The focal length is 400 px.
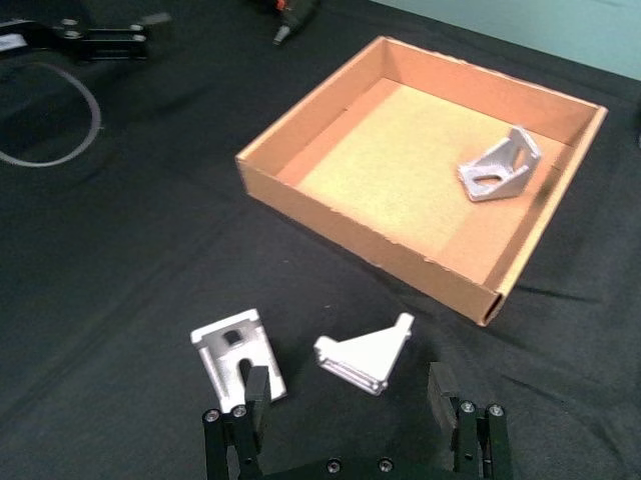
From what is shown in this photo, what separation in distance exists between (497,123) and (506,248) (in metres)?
0.14

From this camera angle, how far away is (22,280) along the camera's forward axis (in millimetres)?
276

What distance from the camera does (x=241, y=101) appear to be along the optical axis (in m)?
0.39

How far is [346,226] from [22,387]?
0.22 metres

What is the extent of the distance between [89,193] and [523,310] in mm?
337

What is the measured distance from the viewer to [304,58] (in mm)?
427

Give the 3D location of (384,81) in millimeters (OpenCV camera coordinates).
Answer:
(64, -160, 393)

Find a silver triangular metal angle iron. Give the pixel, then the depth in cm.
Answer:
(366, 354), 20.2 cm

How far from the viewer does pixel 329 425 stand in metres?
0.21

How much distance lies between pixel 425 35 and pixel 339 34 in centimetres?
9.7

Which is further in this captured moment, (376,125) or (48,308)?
(376,125)

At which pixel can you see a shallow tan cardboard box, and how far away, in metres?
(351, 233), 0.259 metres

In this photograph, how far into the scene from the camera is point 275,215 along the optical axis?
301 mm

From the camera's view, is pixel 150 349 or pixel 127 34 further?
pixel 127 34

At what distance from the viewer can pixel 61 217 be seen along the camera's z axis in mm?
309

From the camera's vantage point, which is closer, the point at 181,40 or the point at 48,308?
the point at 48,308

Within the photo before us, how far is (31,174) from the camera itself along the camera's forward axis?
1.108 ft

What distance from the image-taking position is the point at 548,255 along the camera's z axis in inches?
10.68

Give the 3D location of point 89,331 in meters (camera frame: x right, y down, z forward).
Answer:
(-0.149, 0.058, 0.252)
